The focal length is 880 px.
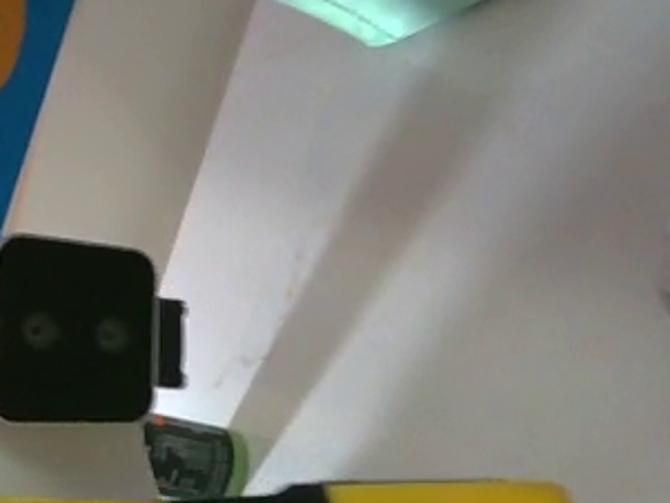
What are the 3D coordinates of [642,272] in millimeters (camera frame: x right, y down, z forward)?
(115, 8, 348)

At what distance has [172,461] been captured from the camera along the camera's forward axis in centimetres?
50.4

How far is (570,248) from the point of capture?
0.38 meters

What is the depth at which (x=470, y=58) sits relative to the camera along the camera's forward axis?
46.9 centimetres

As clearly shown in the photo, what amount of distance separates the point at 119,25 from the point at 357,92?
0.871ft

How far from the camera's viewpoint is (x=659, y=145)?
0.36 m

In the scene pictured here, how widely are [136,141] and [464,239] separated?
391mm

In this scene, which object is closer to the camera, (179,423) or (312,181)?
(179,423)

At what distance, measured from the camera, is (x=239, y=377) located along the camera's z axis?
1.877 feet

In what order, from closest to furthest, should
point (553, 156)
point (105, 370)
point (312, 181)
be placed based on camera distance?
point (105, 370) < point (553, 156) < point (312, 181)

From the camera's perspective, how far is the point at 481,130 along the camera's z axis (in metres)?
0.45

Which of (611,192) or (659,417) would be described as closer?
(659,417)

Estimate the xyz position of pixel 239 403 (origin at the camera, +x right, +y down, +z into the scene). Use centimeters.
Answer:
(-6.3, 9.9, 56.3)

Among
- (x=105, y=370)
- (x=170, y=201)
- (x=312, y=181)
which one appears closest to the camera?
(x=105, y=370)

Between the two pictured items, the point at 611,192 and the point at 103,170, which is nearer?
the point at 611,192

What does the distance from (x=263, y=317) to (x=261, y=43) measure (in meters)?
0.24

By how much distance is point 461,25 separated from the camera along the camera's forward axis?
48.4 centimetres

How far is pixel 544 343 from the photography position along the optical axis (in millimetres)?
377

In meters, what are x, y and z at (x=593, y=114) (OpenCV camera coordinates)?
(0.108, -0.058, 0.391)

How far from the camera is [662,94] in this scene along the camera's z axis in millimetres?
365

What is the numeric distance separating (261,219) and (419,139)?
0.16 meters

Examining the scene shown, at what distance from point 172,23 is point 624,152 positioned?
470mm

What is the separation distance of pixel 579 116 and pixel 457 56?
4.05 inches
